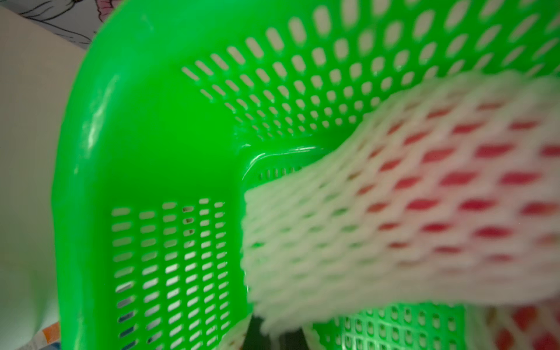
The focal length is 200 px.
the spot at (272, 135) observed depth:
0.130 meters.
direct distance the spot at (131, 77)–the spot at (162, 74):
0.011 meters.
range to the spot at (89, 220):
0.093 meters.
